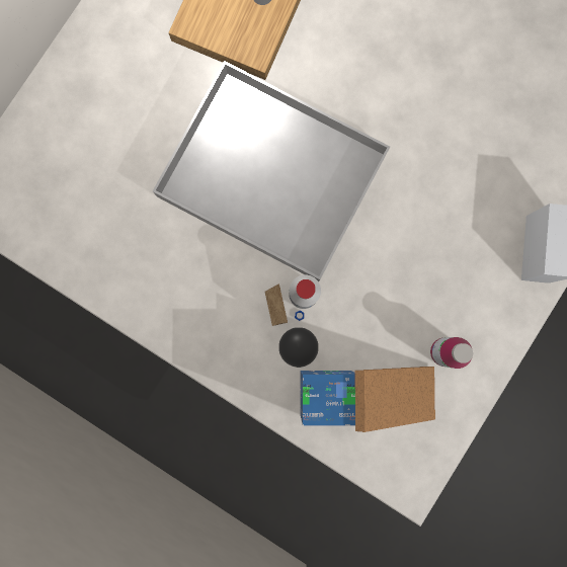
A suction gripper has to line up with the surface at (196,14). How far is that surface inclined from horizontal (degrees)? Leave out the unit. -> 0
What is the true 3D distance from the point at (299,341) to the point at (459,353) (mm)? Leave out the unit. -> 252
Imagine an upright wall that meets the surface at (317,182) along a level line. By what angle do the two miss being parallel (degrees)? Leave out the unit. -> 90
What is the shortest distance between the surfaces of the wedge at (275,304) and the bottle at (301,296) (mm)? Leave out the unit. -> 13
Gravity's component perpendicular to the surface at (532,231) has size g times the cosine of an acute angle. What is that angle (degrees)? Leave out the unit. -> 90
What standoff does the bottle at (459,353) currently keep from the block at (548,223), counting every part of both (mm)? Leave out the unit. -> 157
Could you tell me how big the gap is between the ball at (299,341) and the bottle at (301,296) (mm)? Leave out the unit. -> 32
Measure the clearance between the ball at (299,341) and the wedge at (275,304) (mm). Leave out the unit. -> 12
